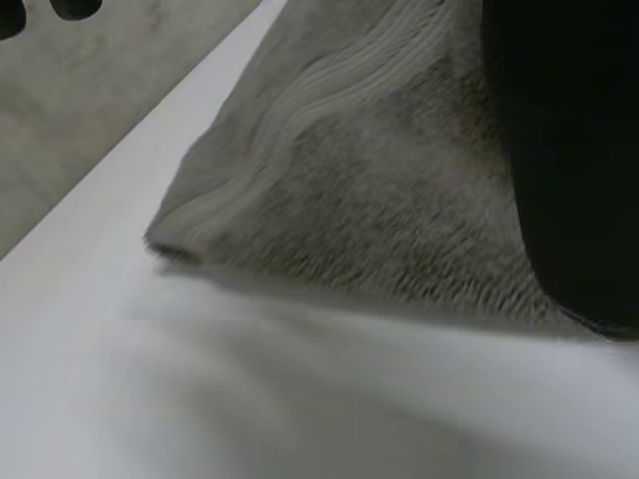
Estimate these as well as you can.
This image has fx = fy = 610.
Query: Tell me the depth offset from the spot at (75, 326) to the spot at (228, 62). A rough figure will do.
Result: Relative to the spot at (75, 326), the spot at (228, 62) is further back by 26 cm.
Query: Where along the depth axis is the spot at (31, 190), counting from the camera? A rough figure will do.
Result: The spot at (31, 190) lies at roughly 55 cm from the camera.
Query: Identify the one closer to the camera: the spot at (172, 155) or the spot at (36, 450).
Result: Comparing the spot at (172, 155) and the spot at (36, 450), the smaller distance from the camera belongs to the spot at (36, 450).
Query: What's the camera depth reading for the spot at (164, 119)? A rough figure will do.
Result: Seen from the camera, the spot at (164, 119) lies at a depth of 59 cm.
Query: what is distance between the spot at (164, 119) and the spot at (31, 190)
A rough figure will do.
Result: The spot at (31, 190) lies at a distance from the spot at (164, 119) of about 14 cm.
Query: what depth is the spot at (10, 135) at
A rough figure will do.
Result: The camera depth at the spot at (10, 135) is 53 cm.
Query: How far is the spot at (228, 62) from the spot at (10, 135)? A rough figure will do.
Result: The actual distance between the spot at (228, 62) and the spot at (10, 135) is close to 23 cm.
